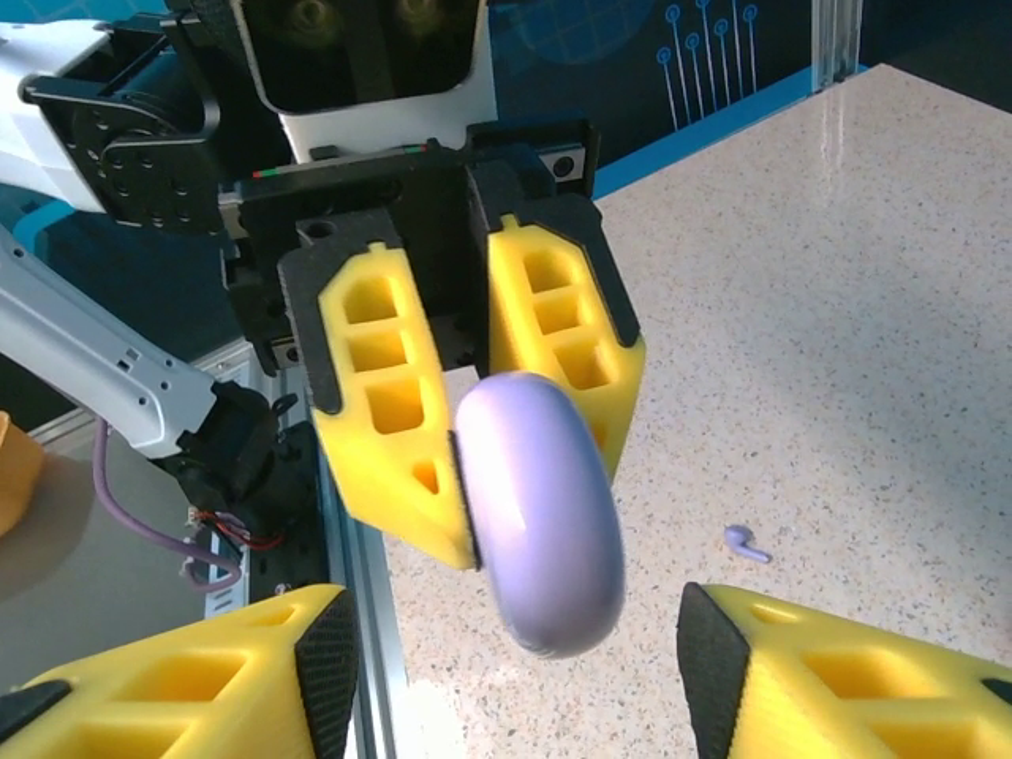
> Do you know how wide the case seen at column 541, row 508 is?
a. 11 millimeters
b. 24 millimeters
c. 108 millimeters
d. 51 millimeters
b. 24 millimeters
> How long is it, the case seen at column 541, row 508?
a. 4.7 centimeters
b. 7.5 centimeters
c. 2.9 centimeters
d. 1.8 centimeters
a. 4.7 centimeters
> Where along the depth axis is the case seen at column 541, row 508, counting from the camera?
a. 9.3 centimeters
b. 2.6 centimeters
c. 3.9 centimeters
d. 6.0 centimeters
a. 9.3 centimeters
